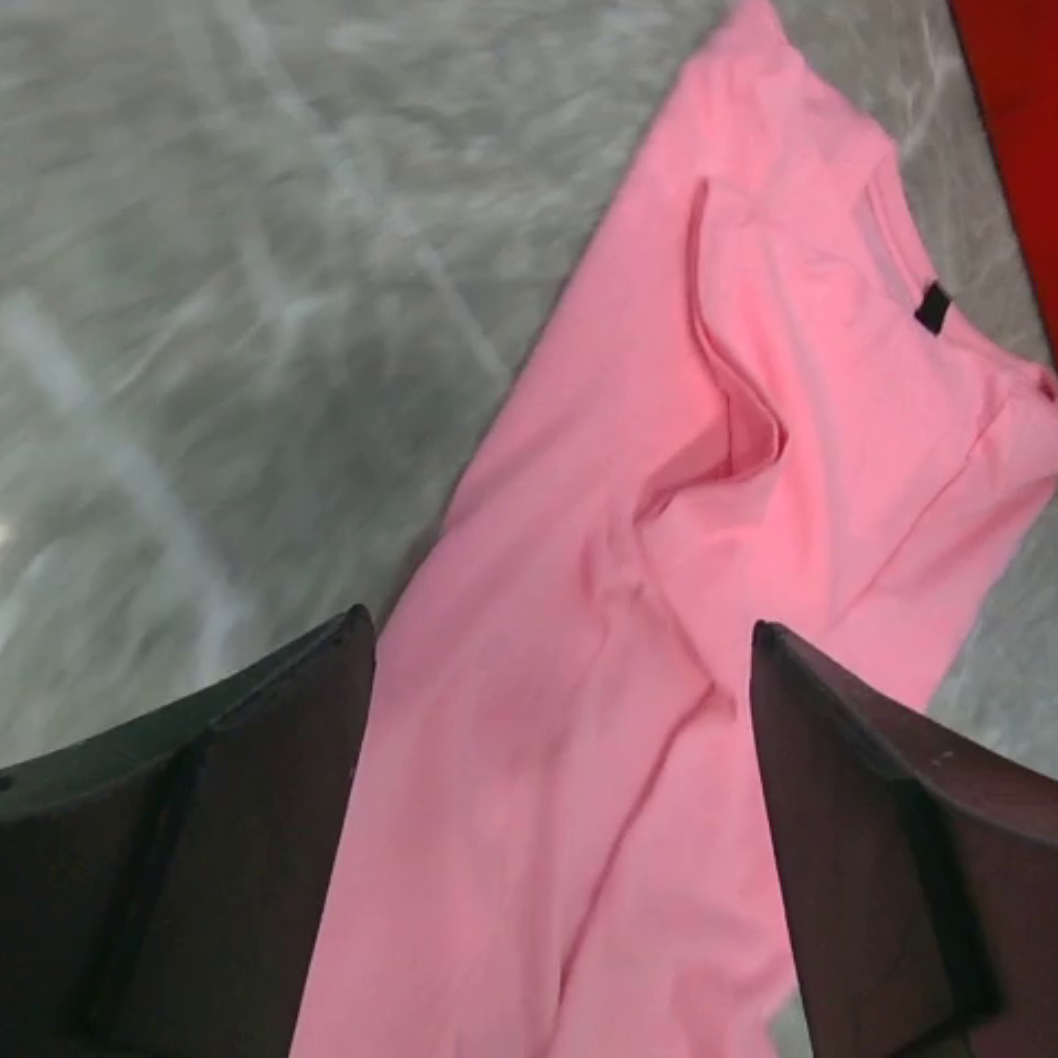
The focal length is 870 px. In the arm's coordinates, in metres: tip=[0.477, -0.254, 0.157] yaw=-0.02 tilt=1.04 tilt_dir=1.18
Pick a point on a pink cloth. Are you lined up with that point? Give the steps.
Pink cloth: at (737, 439)
Going straight down, the gripper lands at: (356, 609)
Error right in the picture ≈ 0.143 m
Error up in the picture ≈ 0.064 m
Picture right, in the arm's axes = (cos(yaw), sin(yaw)) = (cos(-0.02), sin(-0.02)) = (1.000, -0.020)
Picture up, in the arm's axes = (-sin(yaw), cos(yaw)) = (0.020, 1.000)
Move = error right × picture right + error up × picture up = 0.143 × (1.000, -0.020) + 0.064 × (0.020, 1.000) = (0.144, 0.061) m
Goal = tip + move = (0.477, -0.254) + (0.144, 0.061) = (0.621, -0.193) m
Distance to move = √(0.144² + 0.061²) = 0.156 m
Lined up (within 0.02 m)? 0.156 ≥ 0.02, so no
